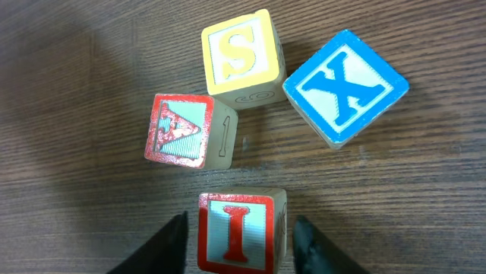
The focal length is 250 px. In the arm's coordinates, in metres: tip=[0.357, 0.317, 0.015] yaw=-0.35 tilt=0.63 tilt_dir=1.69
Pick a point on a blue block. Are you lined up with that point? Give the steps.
Blue block: at (343, 87)
Going straight down, the gripper lands at: (240, 226)
Gap right in the picture ≈ 0.039 m
Gap up in the picture ≈ 0.050 m
Picture right, in the arm's axes = (cos(yaw), sin(yaw)) = (cos(-0.35), sin(-0.35)) = (0.939, -0.343)
Picture up, in the arm's axes = (-sin(yaw), cos(yaw)) = (0.343, 0.939)
Move = gap right · picture right + gap up · picture up = 0.039 · (0.939, -0.343) + 0.050 · (0.343, 0.939) = (0.054, 0.034) m
Goal = tip + move = (0.357, 0.317) + (0.054, 0.034) = (0.411, 0.351) m
Length of the move = √(0.054² + 0.034²) = 0.064 m
Lined up (within 0.02 m)? 0.064 ≥ 0.02, so no
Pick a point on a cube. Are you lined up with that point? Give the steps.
Cube: at (241, 46)
Going straight down, the gripper lands at: (240, 226)
Gap right in the picture ≈ 0.003 m
Gap up in the picture ≈ 0.070 m
Picture right, in the arm's axes = (cos(yaw), sin(yaw)) = (cos(-0.35), sin(-0.35)) = (0.939, -0.343)
Picture up, in the arm's axes = (-sin(yaw), cos(yaw)) = (0.343, 0.939)
Move = gap right · picture right + gap up · picture up = 0.003 · (0.939, -0.343) + 0.070 · (0.343, 0.939) = (0.027, 0.065) m
Goal = tip + move = (0.357, 0.317) + (0.027, 0.065) = (0.384, 0.382) m
Length of the move = √(0.027² + 0.065²) = 0.070 m
Lined up (within 0.02 m)? 0.070 ≥ 0.02, so no
